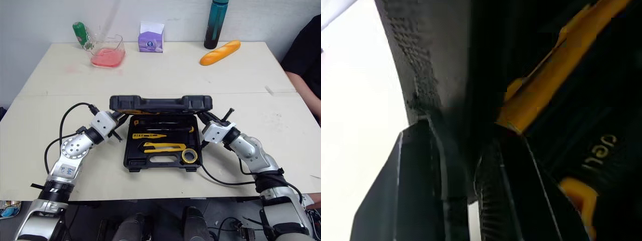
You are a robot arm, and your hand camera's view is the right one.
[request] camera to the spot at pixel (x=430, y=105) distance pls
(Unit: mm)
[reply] Approx. 83 millimetres
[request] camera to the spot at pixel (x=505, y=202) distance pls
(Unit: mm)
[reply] Approx. 65 millimetres
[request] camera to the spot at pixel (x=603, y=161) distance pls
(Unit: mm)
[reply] Approx. 108 millimetres
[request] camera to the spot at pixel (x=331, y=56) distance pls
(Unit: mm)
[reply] Approx. 477 millimetres
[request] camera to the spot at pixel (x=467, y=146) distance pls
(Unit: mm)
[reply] Approx. 77 millimetres
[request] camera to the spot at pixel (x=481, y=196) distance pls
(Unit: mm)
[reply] Approx. 81 millimetres
